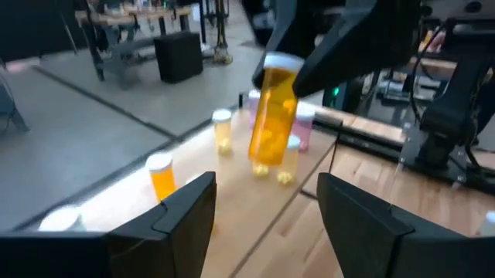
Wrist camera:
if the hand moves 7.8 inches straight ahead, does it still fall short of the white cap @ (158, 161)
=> no
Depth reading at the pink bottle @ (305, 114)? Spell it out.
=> fourteen inches
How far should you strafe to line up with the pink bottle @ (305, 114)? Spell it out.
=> right: three inches
